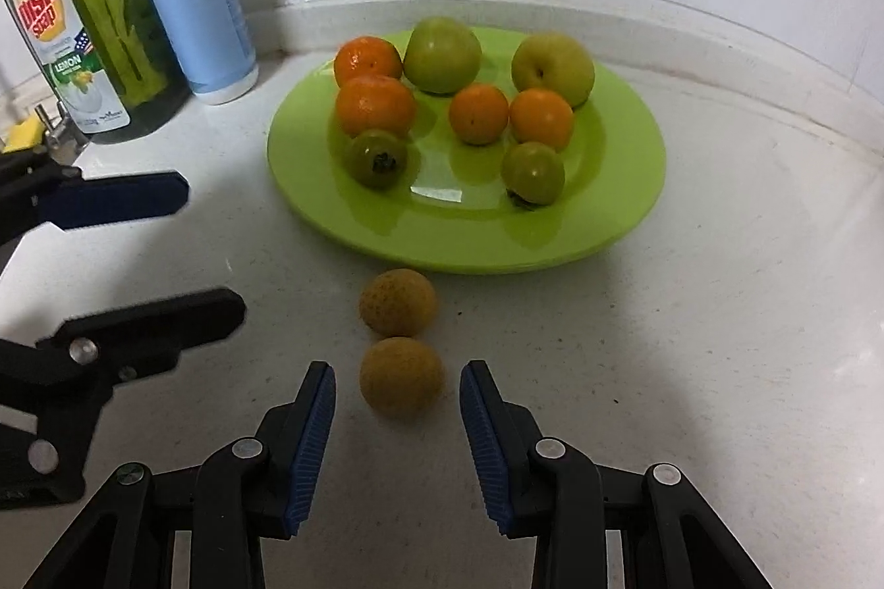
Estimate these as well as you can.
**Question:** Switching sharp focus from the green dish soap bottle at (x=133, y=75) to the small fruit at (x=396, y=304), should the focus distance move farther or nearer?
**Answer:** nearer

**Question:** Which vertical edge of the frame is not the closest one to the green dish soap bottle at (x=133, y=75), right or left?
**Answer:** right

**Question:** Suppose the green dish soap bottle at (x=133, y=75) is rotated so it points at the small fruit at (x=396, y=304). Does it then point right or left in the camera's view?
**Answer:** right

